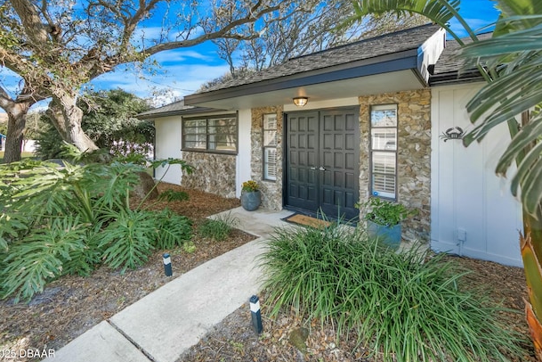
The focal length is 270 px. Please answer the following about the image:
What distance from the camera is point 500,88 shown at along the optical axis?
1115mm

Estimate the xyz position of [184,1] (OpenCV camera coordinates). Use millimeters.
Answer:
(-2533, -5259, 7843)

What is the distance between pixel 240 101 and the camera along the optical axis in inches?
229

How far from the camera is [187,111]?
830 centimetres

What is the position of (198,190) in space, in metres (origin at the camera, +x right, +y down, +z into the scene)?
(-2.41, 0.30, 8.83)

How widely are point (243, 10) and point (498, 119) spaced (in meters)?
10.6

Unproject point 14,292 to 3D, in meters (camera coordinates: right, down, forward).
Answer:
(-3.00, 1.30, 3.12)

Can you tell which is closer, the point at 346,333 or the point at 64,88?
the point at 346,333

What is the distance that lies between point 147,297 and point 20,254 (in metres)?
1.66

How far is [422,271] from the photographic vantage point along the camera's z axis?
97.5 inches

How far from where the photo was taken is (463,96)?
394 centimetres

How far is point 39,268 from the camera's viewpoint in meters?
2.96

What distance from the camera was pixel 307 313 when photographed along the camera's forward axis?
2.48 metres

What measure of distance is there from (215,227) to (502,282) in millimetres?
3916

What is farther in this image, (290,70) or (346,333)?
(290,70)

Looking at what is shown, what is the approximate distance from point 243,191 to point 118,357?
15.4 ft

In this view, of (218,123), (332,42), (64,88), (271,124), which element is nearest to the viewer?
(64,88)

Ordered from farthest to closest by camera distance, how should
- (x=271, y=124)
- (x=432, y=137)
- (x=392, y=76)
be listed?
(x=271, y=124) → (x=432, y=137) → (x=392, y=76)

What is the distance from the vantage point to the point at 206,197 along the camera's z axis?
25.9ft

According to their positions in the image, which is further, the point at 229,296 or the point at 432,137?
the point at 432,137

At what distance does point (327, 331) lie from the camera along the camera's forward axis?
7.51 feet

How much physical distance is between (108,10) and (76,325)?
25.3ft

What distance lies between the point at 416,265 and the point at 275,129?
4.64 metres
